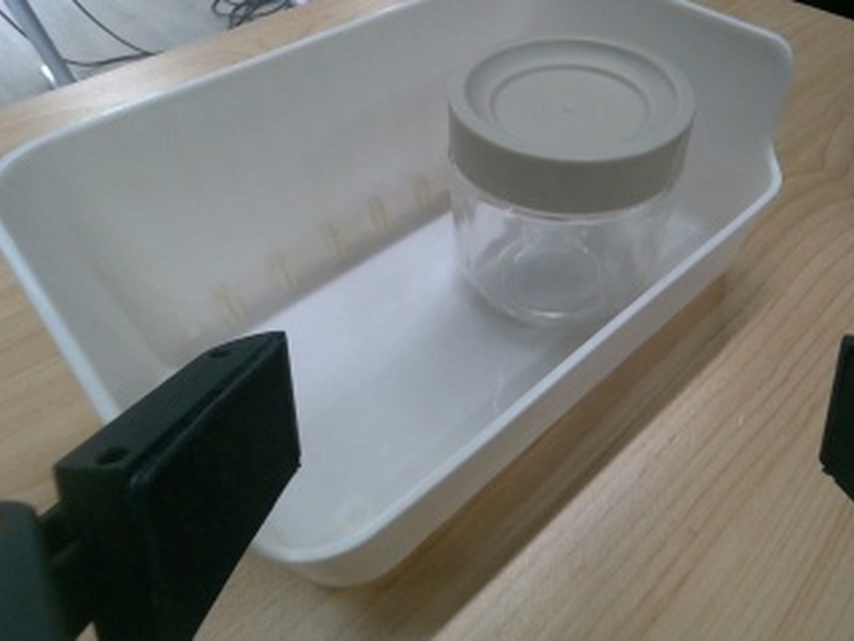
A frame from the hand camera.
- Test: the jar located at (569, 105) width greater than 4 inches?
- no
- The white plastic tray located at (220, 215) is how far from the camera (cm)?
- about 21.2 centimeters
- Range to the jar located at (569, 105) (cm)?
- about 19.0 centimeters
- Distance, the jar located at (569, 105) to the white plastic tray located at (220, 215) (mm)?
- about 132 millimeters
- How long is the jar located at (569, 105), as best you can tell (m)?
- about 0.101 meters
